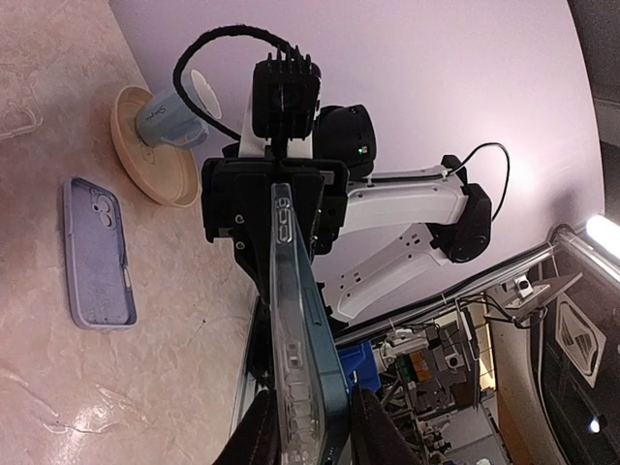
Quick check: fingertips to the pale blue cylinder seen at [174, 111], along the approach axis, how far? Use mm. For the fingertips to be even with the pale blue cylinder seen at [174, 111], the arm must advance 379 millimetres.
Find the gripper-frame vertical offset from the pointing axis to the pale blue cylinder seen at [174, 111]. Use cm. The gripper's vertical error to the pale blue cylinder seen at [174, 111], expressed in its own frame, is 5.1 centimetres up.
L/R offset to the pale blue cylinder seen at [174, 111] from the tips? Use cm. The side-to-side move that centers the gripper on the pale blue cylinder seen at [174, 111] is 18.0 centimetres to the left.
